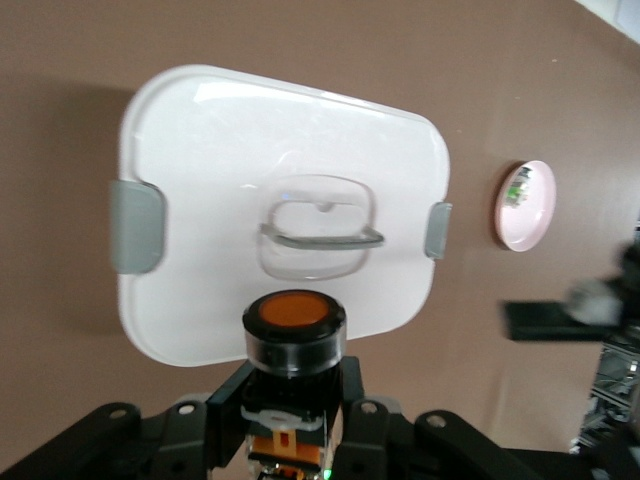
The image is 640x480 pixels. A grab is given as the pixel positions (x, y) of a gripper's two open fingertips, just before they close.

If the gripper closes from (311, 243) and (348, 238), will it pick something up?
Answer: No

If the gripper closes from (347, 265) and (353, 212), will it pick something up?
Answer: Yes

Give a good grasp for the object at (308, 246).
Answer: [[324, 255], [327, 226]]

